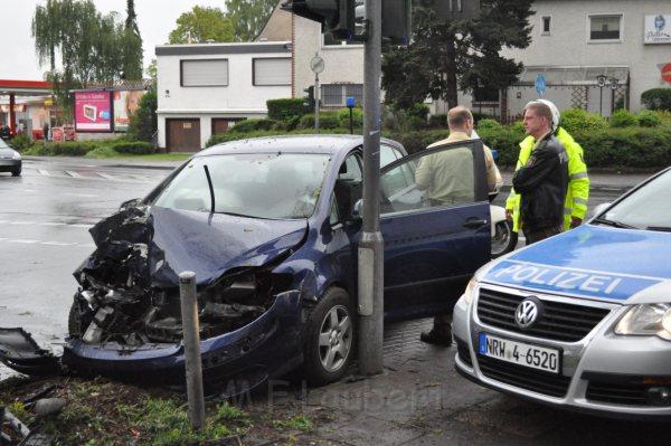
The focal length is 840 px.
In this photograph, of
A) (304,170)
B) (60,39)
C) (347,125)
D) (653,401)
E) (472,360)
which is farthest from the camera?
(60,39)

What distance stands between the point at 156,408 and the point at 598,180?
2056 cm

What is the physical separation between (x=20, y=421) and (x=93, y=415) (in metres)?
0.40

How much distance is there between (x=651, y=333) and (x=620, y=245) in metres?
0.98

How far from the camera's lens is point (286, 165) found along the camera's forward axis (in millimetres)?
6355

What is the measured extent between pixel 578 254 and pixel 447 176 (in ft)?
6.11

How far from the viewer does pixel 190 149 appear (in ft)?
160

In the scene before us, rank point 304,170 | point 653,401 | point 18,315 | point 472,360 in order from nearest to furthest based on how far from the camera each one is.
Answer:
point 653,401
point 472,360
point 304,170
point 18,315

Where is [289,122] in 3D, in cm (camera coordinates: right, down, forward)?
(-207, -450, 3756)

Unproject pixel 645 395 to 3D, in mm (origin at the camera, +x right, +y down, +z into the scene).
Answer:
(1494, 829, 4047)

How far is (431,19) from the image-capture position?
29.6m

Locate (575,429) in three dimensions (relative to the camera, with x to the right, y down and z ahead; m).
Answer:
(1.37, 1.18, 4.79)

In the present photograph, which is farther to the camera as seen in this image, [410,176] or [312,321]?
[410,176]

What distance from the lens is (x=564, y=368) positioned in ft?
13.8

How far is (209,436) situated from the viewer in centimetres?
455

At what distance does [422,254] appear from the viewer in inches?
248

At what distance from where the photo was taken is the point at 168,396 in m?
5.16

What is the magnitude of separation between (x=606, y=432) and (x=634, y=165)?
2167 centimetres

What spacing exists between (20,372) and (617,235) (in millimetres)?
3914

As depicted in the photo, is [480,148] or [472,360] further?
[480,148]

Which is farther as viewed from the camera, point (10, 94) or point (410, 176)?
point (10, 94)

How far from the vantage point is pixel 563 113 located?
2917 centimetres

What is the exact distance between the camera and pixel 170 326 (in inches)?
204
